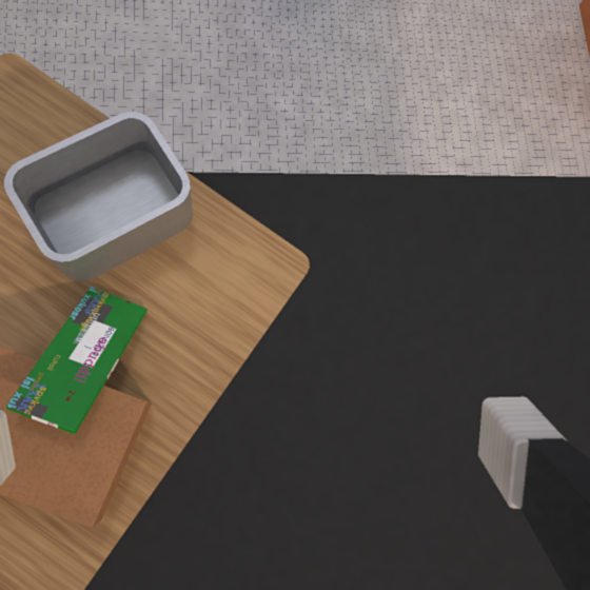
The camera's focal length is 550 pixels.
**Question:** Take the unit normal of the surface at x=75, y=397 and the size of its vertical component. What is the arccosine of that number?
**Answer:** 27 degrees

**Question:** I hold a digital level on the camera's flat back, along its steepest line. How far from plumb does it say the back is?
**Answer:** 74 degrees

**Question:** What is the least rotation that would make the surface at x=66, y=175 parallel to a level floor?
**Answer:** 90 degrees

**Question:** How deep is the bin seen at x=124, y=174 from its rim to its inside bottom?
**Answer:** 5.0 cm

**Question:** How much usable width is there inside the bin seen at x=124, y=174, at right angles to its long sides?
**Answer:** 7.4 cm

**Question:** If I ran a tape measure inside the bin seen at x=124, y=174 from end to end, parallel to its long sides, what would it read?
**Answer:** 10.6 cm

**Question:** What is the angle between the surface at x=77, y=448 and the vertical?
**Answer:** 90 degrees

